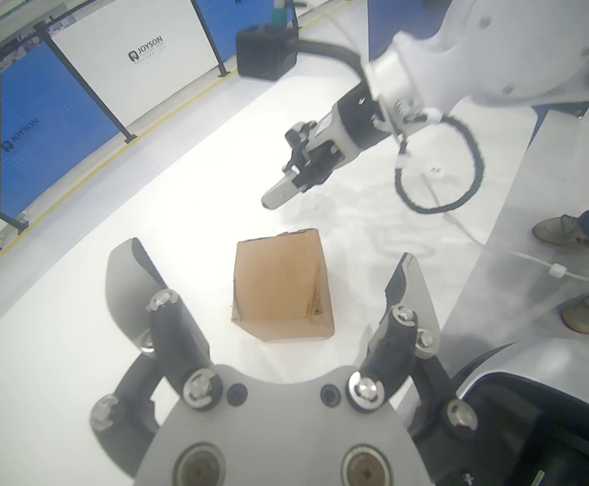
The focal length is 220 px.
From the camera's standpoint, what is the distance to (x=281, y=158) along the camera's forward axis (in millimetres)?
426

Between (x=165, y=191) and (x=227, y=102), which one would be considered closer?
(x=165, y=191)

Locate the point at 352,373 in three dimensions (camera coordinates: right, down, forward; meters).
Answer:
(0.020, 0.039, 0.064)

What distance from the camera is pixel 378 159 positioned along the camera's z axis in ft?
1.15

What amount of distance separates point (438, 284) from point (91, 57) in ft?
10.53

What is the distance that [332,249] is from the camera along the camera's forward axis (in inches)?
11.24

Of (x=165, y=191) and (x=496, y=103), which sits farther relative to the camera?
(x=165, y=191)

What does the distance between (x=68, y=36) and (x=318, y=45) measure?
118.29 inches

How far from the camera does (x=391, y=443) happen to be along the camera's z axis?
0.05 metres

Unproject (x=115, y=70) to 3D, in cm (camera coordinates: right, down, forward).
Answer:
(-176.8, -177.6, 210.8)

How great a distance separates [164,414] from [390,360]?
0.890 feet

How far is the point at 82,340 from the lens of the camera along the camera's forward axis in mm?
311

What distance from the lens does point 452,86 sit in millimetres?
144

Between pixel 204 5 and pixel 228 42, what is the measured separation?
43.8 centimetres

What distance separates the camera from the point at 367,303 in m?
0.24

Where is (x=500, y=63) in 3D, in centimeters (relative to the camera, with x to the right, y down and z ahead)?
(13.4, -11.2, 12.1)

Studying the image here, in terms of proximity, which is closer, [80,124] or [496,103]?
[496,103]

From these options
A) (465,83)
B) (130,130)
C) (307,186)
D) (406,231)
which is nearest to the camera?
(465,83)

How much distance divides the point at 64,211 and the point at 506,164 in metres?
3.23

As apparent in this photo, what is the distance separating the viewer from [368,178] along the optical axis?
13.22 inches

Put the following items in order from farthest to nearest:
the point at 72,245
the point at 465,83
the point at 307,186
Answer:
the point at 72,245 > the point at 307,186 > the point at 465,83

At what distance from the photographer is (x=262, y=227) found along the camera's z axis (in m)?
0.34

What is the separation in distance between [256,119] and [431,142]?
396 millimetres
